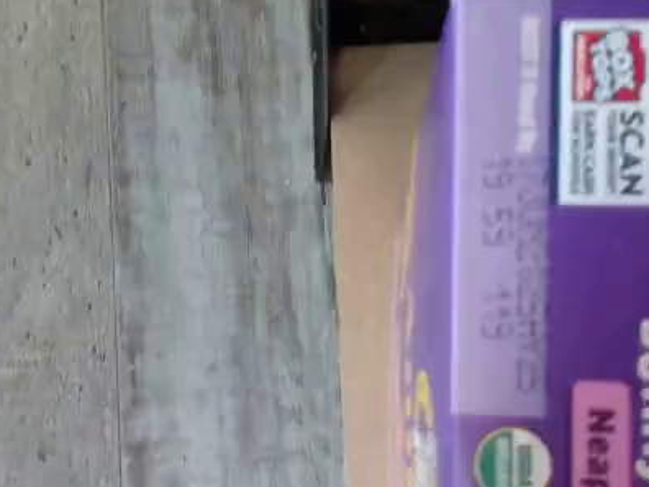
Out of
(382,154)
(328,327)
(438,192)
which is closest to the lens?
(438,192)

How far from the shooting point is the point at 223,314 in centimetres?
40.1

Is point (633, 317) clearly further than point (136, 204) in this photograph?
No

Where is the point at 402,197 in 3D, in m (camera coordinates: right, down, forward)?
(0.026, -0.015, 0.334)

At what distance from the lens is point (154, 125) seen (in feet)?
1.350

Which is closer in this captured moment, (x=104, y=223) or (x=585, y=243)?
(x=585, y=243)

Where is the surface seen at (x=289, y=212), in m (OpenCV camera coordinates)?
(-0.015, -0.013, 0.407)

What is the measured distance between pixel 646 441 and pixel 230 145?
0.304 metres

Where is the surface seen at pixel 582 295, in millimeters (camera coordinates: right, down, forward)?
(33, 7, 128)

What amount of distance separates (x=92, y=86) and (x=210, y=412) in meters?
0.142

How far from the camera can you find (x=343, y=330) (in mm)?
330

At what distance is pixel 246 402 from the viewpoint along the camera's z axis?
15.59 inches

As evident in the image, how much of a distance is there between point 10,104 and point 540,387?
0.334 metres

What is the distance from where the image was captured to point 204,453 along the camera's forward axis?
393mm

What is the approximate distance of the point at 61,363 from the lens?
0.397m

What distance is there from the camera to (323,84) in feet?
0.997

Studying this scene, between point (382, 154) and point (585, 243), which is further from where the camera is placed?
point (382, 154)

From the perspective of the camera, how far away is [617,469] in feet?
0.409

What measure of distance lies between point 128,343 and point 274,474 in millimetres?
79

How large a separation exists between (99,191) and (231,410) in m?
0.105

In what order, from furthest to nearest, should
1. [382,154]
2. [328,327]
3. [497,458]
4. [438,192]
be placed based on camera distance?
[328,327], [382,154], [438,192], [497,458]

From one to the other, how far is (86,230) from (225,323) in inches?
2.69

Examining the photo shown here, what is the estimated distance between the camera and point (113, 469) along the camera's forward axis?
1.283ft
